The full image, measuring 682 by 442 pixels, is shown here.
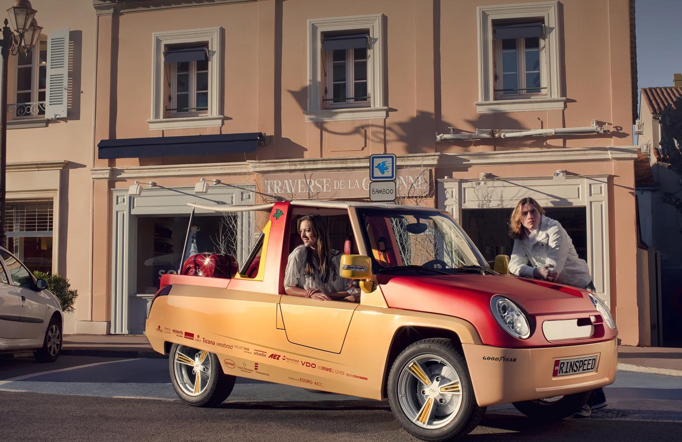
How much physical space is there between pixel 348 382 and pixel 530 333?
4.63ft

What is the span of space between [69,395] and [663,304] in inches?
768

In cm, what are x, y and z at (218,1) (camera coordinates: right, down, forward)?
(-274, -490, 1711)

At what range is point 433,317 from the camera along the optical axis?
5.21 m

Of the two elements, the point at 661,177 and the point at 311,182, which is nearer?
the point at 311,182

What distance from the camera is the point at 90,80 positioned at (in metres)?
17.7

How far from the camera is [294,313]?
237 inches

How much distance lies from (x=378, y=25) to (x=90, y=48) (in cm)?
677

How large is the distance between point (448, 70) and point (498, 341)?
11585mm

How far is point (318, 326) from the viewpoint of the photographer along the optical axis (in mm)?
5855

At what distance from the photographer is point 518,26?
51.6 feet

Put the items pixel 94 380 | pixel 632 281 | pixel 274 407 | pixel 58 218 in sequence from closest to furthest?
pixel 274 407 → pixel 94 380 → pixel 632 281 → pixel 58 218

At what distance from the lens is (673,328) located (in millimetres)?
21847

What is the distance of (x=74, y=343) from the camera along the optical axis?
14.5 meters

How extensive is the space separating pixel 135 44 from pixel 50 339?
8406 millimetres

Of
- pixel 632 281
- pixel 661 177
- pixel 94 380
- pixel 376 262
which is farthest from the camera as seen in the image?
pixel 661 177

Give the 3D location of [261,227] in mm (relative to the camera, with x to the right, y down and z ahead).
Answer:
(-1552, 124, 14922)

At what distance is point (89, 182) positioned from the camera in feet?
57.4

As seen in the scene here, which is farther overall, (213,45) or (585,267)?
(213,45)

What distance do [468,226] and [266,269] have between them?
9.72 meters

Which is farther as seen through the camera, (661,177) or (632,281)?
(661,177)

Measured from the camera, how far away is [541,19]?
51.5 ft

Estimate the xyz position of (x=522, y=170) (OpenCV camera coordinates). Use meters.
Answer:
(3.62, -1.01, 15.35)
